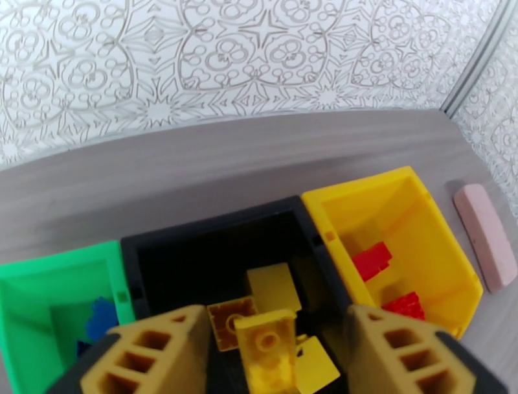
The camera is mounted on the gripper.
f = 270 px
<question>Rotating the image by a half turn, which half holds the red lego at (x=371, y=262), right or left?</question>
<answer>left</answer>
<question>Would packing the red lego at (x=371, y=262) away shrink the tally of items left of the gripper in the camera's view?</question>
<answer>no</answer>
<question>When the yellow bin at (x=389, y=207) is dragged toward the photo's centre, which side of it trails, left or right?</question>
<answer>right</answer>
